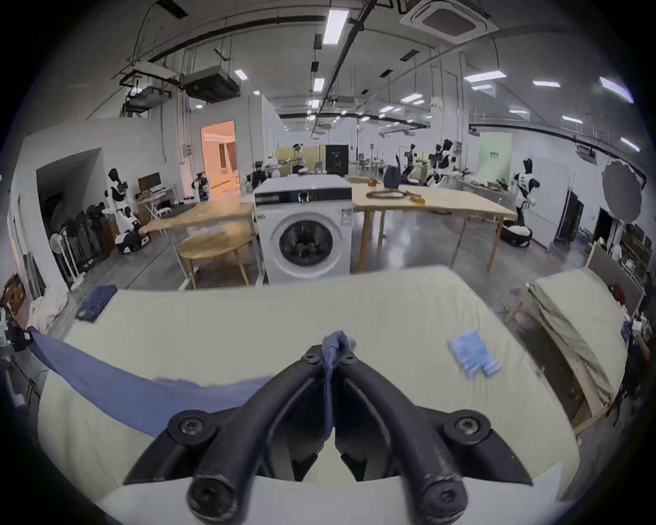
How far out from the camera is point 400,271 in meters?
0.802

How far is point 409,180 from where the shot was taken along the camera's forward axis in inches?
217.26

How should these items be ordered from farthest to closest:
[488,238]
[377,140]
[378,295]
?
[377,140], [488,238], [378,295]

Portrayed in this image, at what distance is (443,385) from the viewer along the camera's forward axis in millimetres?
369

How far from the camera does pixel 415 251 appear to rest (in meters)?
2.291

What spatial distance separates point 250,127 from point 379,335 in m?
6.223

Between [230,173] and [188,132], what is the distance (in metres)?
2.068

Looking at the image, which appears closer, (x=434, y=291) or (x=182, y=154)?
(x=434, y=291)

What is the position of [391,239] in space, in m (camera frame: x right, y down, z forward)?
(0.887, -0.325, 2.597)

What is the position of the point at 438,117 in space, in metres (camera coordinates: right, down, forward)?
(3.464, -4.545, 4.332)

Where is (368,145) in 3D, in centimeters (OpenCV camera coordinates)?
(156.8, -453.7, 654.0)

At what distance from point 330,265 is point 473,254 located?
2169 millimetres

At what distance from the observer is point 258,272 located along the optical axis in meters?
1.773

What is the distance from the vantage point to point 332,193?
3.573 feet

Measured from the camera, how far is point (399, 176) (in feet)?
5.218

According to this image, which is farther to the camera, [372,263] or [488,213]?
[372,263]

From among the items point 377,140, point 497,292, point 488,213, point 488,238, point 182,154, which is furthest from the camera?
point 377,140

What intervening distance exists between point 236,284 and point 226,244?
40.2 cm

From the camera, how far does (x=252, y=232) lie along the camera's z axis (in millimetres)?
1451

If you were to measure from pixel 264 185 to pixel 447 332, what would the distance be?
4.297 feet

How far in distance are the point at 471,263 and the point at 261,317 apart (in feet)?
8.122

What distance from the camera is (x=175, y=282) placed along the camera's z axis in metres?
1.631

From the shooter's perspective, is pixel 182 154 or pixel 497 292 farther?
pixel 182 154
